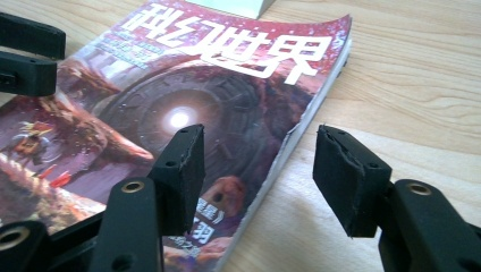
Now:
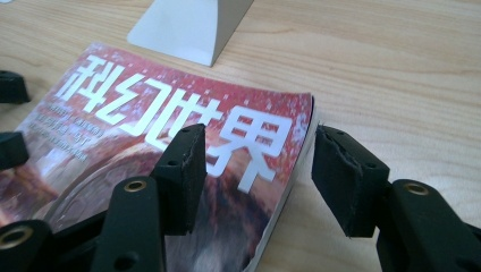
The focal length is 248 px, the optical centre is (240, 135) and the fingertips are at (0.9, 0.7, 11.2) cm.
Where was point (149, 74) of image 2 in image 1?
[205, 17]
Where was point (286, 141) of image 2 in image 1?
[326, 50]
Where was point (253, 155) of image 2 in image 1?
[298, 62]
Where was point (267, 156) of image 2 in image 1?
[310, 61]
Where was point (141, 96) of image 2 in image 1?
[197, 31]
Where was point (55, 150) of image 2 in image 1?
[118, 61]
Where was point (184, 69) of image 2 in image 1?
[235, 15]
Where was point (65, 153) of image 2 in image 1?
[128, 64]
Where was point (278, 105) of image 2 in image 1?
[319, 30]
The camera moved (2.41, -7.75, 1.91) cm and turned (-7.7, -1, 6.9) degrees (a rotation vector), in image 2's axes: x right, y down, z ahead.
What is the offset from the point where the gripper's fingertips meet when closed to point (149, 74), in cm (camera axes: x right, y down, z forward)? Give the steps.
Same point in image 1: (205, 17)
Lens distortion: small
Corrected for the turn = (205, 17) rotated by (7.7, 1, -6.9) degrees = (190, -21)
Shift in y = -21 − 74 = -95 px
Pixels from centre = -21 − 135 = -156 px
Depth = (focal length × move down − pixels from centre × move ahead) / shift = (248 × (-7.75) − (-156) × 1.91) / (-95) = (-1922 − (-297.96)) / (-95) = -1624.04 / (-95) = 17.1 cm
Right of the camera = (x − centre x) × depth / focal length = (149 − 240) × 17.1 / 248 = -6.3 cm
Down from the camera = (y − centre y) × depth / focal length = (74 − 135) × 17.1 / 248 = -4.2 cm
Offset = (right, down, depth) − fingertips = (-6.3, -4.2, 17.1) − (0.9, 0.7, 11.2) = (-7.2, -4.9, 5.9) cm
Would the fingertips close on that exact spot? no
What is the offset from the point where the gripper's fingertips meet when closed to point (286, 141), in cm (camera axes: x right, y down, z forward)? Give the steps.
Same point in image 1: (326, 50)
Lens distortion: small
Corrected for the turn = (326, 50) rotated by (7.7, 1, -6.9) degrees = (323, -1)
Shift in y = -1 − 141 = -142 px
Pixels from centre = -1 − 135 = -136 px
Depth = (focal length × move down − pixels from centre × move ahead) / shift = (248 × (-7.75) − (-136) × 1.91) / (-142) = (-1922 − (-259.76)) / (-142) = -1662.24 / (-142) = 11.7 cm
Right of the camera = (x − centre x) × depth / focal length = (286 − 240) × 11.7 / 248 = 2.2 cm
Down from the camera = (y − centre y) × depth / focal length = (141 − 135) × 11.7 / 248 = 0.3 cm
Offset = (right, down, depth) − fingertips = (2.2, 0.3, 11.7) − (0.9, 0.7, 11.2) = (1.3, -0.4, 0.5) cm
Would the fingertips close on that exact spot? maybe
